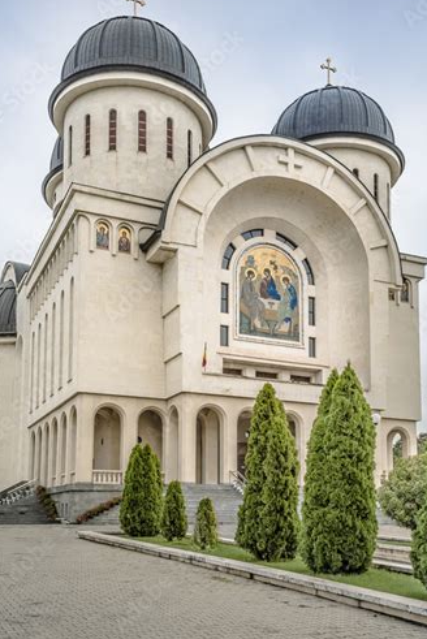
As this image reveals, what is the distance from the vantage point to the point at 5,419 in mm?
42170

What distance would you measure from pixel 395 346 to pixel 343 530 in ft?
80.8

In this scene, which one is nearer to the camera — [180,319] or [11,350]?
[180,319]

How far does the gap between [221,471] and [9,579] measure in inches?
726

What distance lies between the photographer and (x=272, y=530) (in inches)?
512

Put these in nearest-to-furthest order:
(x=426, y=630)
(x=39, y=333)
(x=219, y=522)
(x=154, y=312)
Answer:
(x=426, y=630), (x=219, y=522), (x=154, y=312), (x=39, y=333)

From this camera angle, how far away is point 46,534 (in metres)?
22.2

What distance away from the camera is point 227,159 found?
1213 inches

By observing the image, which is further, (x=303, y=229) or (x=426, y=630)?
(x=303, y=229)

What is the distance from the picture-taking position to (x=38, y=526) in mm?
26663

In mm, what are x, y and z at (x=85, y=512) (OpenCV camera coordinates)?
(-4125, 6193, 27453)

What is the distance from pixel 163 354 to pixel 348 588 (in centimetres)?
2143

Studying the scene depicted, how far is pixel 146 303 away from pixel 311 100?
15545 millimetres

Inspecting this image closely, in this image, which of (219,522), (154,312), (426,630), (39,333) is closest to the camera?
(426,630)

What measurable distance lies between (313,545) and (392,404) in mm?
23768

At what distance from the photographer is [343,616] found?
8.77m

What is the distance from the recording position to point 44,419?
115 ft

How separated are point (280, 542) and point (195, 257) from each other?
18.0 m

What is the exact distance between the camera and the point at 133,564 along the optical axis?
1392 cm

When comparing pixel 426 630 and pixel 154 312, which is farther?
pixel 154 312

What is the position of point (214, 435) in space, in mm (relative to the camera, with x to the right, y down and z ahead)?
(31, 4441, 32426)

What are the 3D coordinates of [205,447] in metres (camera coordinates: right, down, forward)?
(-0.32, 4.90, 32.56)

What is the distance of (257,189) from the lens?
3239cm
